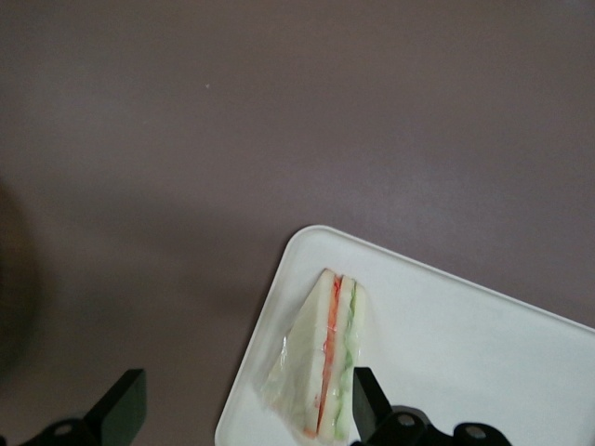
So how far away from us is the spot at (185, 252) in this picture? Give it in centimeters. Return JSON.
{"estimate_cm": 36.6}
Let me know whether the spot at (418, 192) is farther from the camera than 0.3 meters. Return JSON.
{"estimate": true}
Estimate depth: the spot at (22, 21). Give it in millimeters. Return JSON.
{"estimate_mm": 361}
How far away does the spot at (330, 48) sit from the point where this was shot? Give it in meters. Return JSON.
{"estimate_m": 0.365}
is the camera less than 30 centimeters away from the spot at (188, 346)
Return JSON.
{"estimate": false}
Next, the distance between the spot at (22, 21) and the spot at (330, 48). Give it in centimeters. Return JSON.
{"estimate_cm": 30.9}
